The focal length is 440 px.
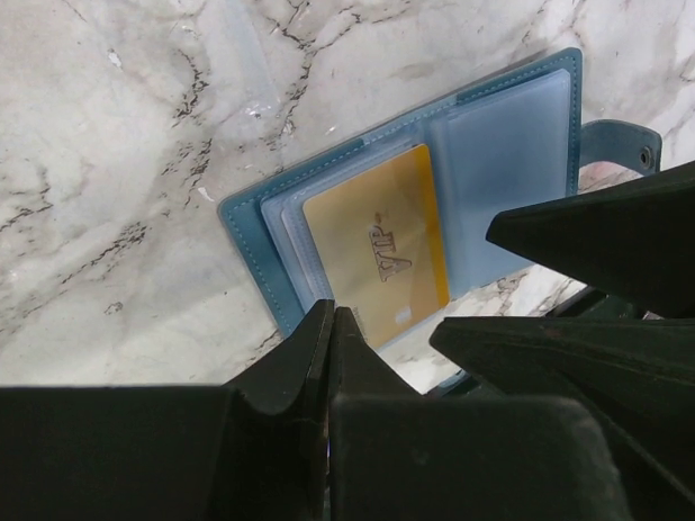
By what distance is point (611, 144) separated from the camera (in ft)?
0.653

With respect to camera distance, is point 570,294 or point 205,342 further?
point 570,294

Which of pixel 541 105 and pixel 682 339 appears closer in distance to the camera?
pixel 682 339

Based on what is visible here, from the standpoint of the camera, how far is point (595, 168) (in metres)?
0.241

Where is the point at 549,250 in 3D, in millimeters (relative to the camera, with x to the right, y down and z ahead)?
(80, -4, 173)

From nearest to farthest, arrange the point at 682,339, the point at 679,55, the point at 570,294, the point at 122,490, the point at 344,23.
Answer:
the point at 122,490
the point at 682,339
the point at 344,23
the point at 679,55
the point at 570,294

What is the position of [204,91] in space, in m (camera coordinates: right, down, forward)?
(-0.044, -0.052, 0.134)

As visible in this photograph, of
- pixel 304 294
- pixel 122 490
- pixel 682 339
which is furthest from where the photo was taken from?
pixel 304 294

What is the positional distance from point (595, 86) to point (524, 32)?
0.194 ft

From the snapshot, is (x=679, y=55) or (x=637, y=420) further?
(x=679, y=55)

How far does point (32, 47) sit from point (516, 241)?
16.9 cm

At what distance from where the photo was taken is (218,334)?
0.178 metres

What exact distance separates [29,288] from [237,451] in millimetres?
131

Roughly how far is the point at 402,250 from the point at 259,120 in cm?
7.7

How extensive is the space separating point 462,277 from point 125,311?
0.479 ft

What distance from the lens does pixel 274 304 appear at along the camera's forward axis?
17.8cm

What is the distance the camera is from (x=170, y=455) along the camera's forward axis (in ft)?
0.098

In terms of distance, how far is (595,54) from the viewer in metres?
0.202

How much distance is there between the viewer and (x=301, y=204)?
0.155 meters

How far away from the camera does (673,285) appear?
0.512ft

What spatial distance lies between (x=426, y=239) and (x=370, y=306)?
0.124 feet

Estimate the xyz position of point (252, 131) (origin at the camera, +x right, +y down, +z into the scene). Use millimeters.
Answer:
(-32, -43, 146)

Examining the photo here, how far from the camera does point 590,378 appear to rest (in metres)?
0.112
